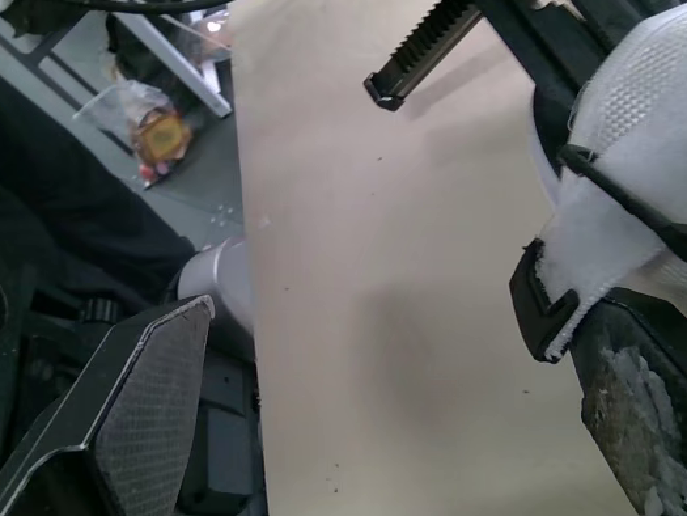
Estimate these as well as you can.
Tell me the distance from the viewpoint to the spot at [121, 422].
6.5 centimetres
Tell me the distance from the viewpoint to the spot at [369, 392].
15.5 centimetres
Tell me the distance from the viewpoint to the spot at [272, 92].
24.9 centimetres
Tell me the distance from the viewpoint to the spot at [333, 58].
24.5 centimetres
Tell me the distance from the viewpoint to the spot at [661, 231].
7.4 centimetres
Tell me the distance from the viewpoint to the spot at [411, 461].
14.0 centimetres
